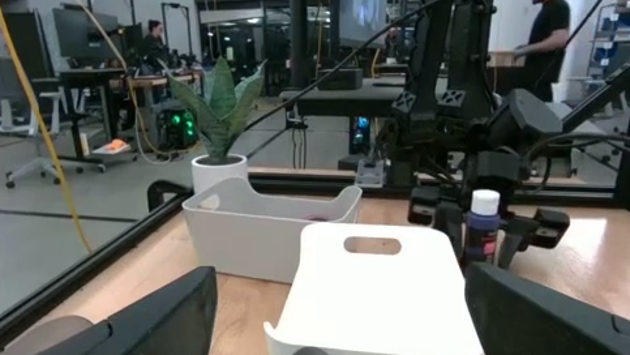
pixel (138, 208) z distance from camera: 3.1 metres
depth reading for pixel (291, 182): 0.8 metres
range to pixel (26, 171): 3.8 metres
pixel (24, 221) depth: 2.9 metres
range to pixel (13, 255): 2.4 metres
